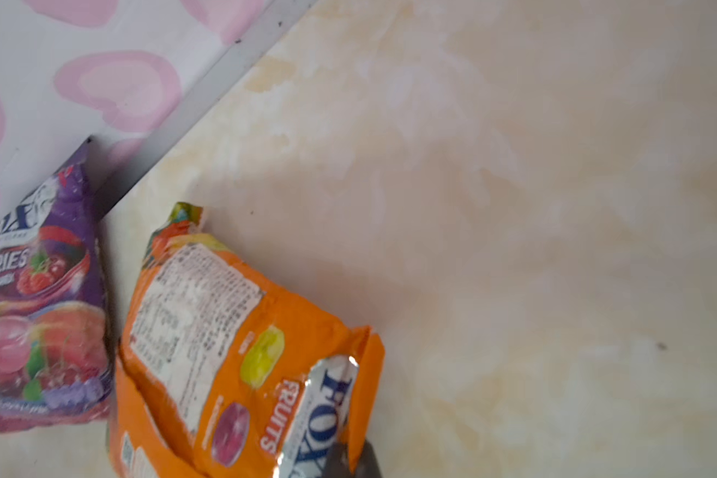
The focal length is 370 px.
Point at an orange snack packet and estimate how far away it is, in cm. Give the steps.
Position in the image: (254, 375)
Edge pixels: (178, 456), (294, 294)
Span in the image = √((294 - 178)² + (456 - 294)²) = 199 px
True span ≈ 6.3 cm
Depth = focal length × true span / span in the image = 370 × 6.3 / 199 = 11.7 cm
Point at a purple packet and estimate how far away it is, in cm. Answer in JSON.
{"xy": [36, 300], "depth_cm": 20.9}
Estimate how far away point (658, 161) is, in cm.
10.4
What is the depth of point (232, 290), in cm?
13.1
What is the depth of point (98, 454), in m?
0.24
